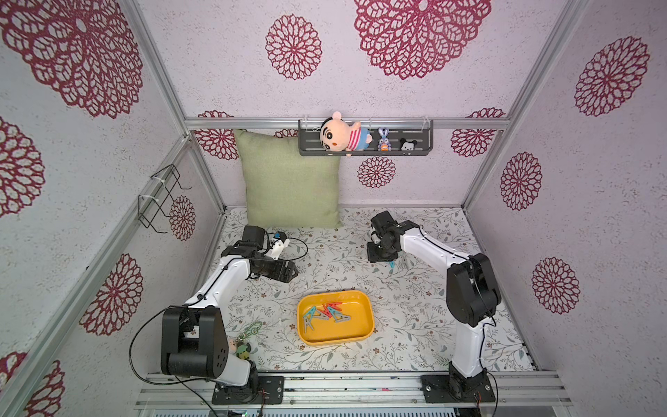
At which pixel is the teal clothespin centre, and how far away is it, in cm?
(332, 311), 90.1 cm
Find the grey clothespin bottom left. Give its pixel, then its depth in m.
(306, 322), 0.874 m
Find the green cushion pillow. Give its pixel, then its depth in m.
(291, 180), 0.997 m
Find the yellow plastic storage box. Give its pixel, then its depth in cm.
(340, 316), 89.2 cm
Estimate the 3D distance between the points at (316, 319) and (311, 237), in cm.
37.1
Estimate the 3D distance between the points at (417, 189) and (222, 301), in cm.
101.7
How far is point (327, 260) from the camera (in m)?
1.055
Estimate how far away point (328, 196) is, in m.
1.042
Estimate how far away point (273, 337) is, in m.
0.855
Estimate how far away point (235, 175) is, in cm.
112.6
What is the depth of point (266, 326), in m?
0.880
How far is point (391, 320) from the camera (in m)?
0.894
